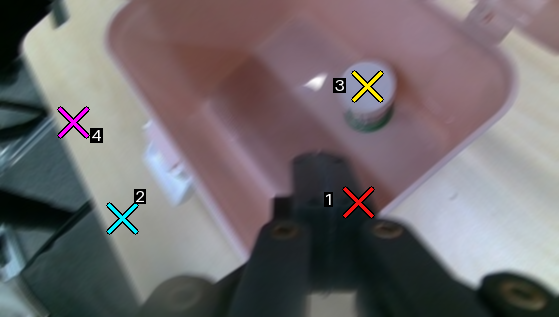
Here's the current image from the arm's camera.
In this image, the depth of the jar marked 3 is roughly 0.23 m.
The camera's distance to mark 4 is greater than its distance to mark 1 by 0.31 m.
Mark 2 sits 0.34 m from the camera.
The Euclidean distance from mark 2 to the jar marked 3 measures 0.28 m.
